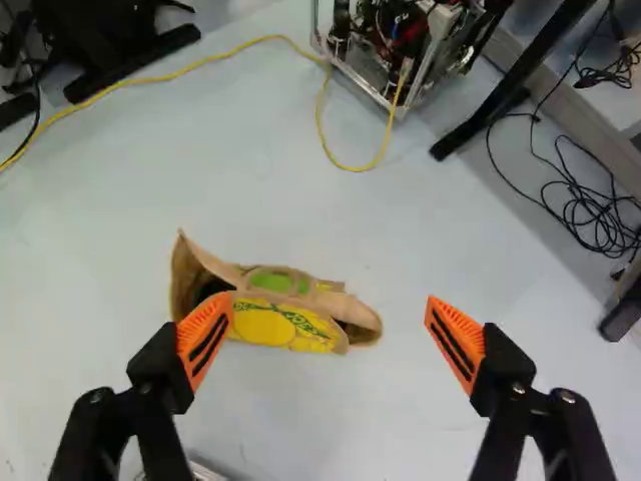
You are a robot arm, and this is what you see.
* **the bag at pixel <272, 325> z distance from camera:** 60.2 centimetres
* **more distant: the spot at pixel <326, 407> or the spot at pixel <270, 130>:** the spot at pixel <270, 130>
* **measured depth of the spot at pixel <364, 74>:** 94.2 centimetres
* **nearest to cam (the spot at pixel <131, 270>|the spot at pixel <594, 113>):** the spot at pixel <131, 270>
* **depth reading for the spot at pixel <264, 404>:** 69.3 centimetres
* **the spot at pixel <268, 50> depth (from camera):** 103.9 centimetres
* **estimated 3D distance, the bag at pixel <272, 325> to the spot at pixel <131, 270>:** 53.4 centimetres
